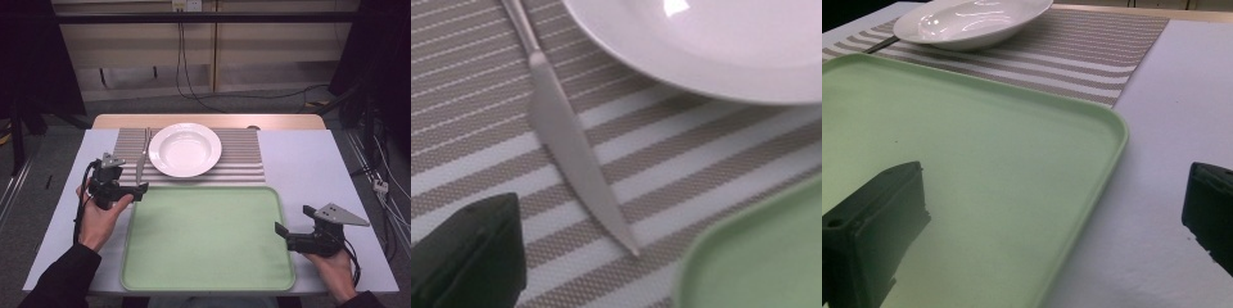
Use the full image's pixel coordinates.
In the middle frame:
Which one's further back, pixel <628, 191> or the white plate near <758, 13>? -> the white plate near <758, 13>
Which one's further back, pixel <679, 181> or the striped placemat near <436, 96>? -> the striped placemat near <436, 96>
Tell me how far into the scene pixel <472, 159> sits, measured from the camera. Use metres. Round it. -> 0.21 metres
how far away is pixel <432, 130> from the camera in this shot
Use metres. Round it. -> 0.22 metres
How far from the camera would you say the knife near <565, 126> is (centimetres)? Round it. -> 21 centimetres
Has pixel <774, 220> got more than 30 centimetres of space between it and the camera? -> nope
